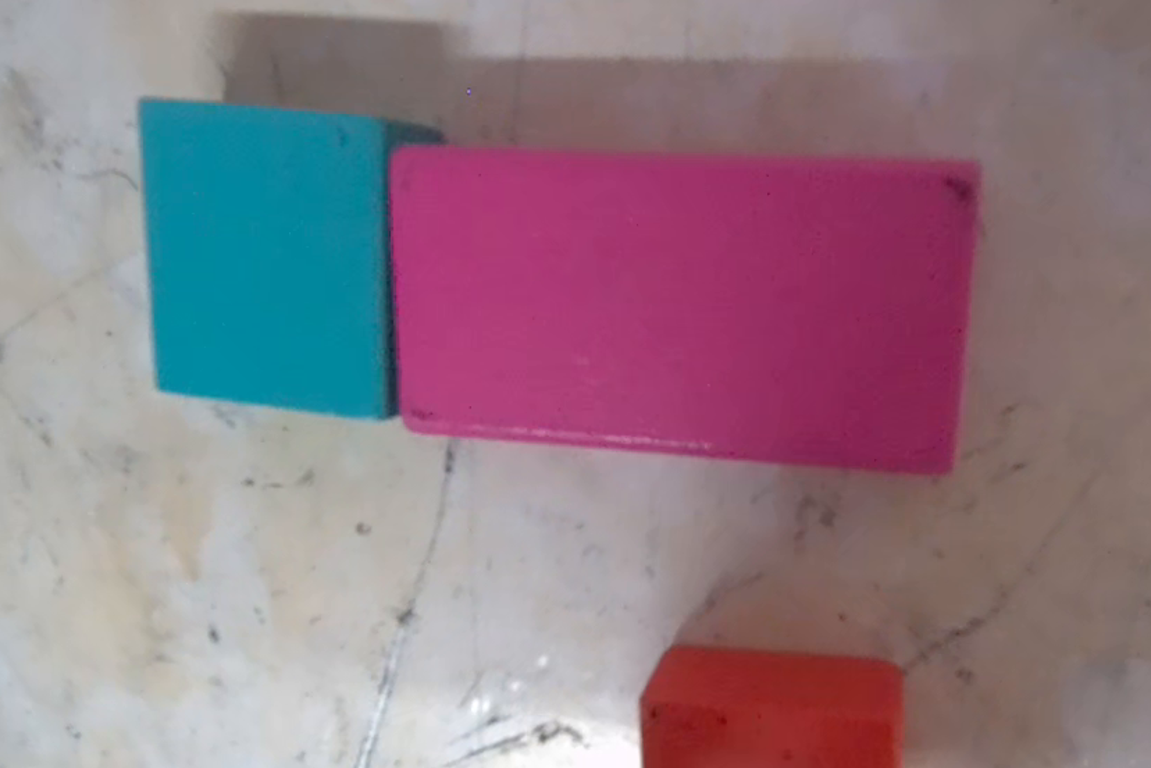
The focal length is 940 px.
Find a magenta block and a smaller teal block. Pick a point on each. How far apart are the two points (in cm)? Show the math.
Magenta block: at (644, 302), depth ≈ 9.8 cm
Smaller teal block: at (264, 187), depth ≈ 10.3 cm
Difference in the image plane ≈ 4.4 cm
Depth difference = 10.3 − 9.8 = 0.5 cm
Total distance = √(difference in the image plane² + depth difference²) = √(4.4² + 0.5²) = 4.4 cm
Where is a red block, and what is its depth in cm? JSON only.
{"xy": [765, 732], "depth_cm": 10.6}
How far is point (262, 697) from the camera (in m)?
0.135
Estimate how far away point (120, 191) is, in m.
0.122
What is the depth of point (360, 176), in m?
0.100
